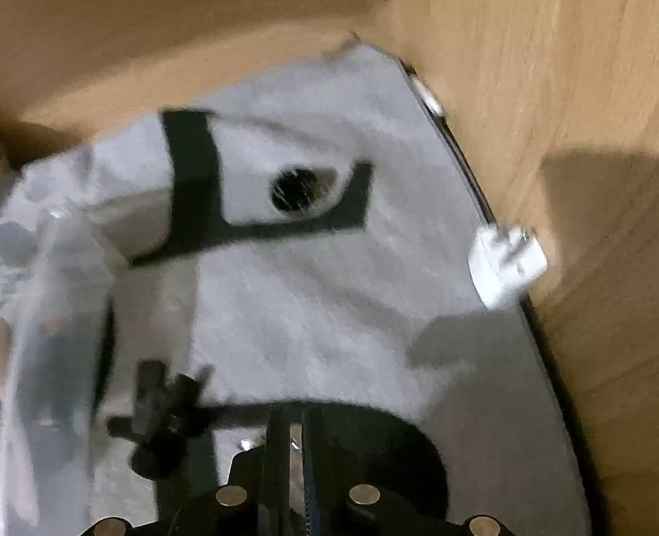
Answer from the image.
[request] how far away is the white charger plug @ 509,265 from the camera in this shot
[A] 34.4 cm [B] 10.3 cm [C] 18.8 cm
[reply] C
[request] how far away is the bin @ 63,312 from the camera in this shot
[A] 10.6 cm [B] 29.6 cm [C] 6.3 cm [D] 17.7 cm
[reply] D
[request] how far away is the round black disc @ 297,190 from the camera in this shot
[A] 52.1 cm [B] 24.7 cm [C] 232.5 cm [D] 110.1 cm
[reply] B
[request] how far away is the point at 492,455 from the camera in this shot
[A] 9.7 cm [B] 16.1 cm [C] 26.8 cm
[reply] B
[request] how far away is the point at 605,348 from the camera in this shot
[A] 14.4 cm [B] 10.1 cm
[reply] A
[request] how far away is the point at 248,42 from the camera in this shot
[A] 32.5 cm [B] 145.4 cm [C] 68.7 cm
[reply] A
